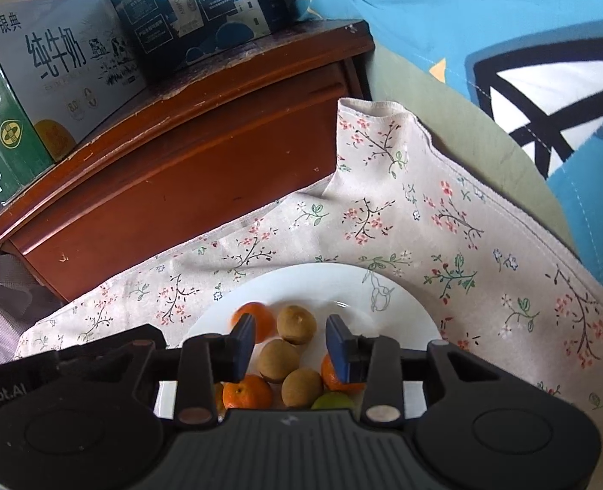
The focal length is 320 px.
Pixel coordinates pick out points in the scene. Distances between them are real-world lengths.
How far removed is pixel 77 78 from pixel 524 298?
48.2 cm

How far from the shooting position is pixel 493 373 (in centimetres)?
6.6

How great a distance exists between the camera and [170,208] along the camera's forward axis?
0.317 meters

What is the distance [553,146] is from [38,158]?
15.18 inches

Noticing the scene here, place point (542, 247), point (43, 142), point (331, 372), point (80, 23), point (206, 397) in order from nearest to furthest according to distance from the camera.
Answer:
point (206, 397)
point (542, 247)
point (331, 372)
point (43, 142)
point (80, 23)

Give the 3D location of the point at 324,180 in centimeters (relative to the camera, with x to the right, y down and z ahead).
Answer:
(2.4, -6.8, 33.6)

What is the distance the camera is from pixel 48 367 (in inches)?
2.99

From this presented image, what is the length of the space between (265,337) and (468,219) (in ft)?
0.534

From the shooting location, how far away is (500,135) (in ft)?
0.446

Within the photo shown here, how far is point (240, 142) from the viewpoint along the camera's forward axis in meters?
0.291

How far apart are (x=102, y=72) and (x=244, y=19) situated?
21.4cm

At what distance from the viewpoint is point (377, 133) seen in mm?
245

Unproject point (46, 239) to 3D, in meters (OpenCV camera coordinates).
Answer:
(-0.301, -0.007, 0.291)

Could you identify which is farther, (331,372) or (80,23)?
(80,23)

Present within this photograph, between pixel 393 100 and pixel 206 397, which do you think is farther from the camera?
pixel 393 100

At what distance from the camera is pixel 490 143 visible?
0.489ft

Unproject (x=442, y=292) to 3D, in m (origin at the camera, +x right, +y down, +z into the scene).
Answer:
(0.105, 0.035, 0.220)

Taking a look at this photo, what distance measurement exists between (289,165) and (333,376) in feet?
0.709

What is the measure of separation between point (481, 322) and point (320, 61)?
24.4 cm

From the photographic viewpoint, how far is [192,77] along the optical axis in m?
0.266

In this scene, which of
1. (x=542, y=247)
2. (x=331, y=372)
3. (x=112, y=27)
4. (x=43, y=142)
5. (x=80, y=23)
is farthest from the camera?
(x=112, y=27)

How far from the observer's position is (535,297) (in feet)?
0.477
